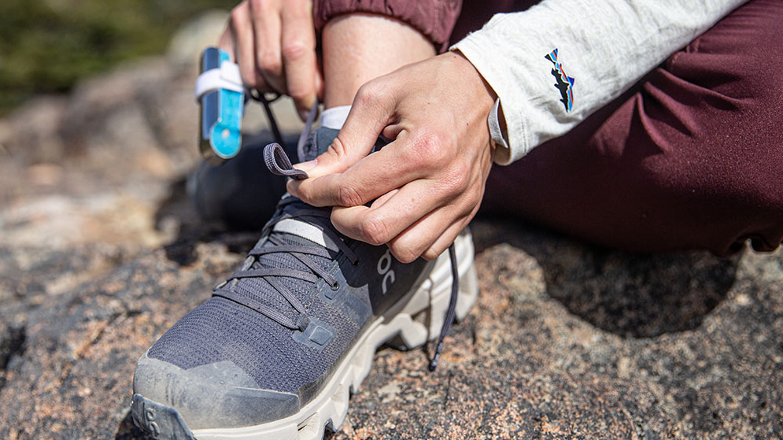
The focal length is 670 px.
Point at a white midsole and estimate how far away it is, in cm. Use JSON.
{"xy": [362, 360], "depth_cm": 42.6}
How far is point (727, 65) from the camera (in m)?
0.39
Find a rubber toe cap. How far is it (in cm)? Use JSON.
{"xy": [210, 394], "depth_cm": 33.9}
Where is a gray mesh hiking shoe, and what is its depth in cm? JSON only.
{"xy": [293, 336], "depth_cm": 37.3}
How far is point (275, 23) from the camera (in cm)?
46.7
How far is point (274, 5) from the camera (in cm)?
47.4
